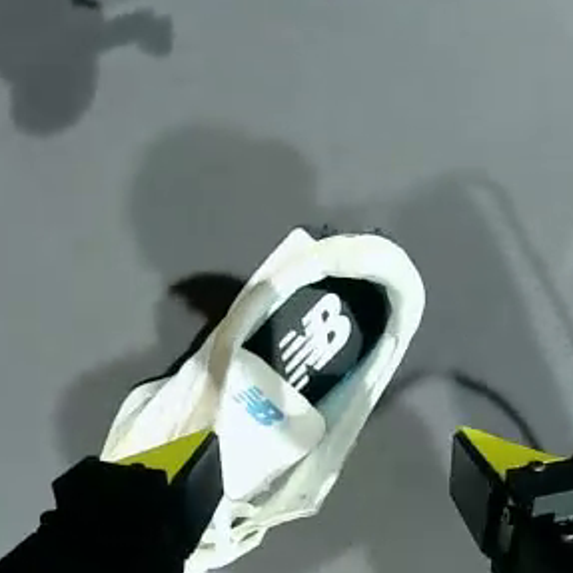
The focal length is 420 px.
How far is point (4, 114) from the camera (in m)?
0.233
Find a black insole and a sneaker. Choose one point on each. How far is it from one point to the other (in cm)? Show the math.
Black insole: pixel (324, 330), depth ≈ 24.6 cm
Sneaker: pixel (294, 370), depth ≈ 24.4 cm
Offset across the image ≈ 2.9 cm
Depth offset = 24.6 - 24.4 = 0.2 cm
Total distance = sqrt(offset across the image^2 + depth offset^2) = sqrt(2.9^2 + 0.2^2) = 2.9 cm
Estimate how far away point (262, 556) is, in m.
0.276
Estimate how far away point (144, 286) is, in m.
0.262
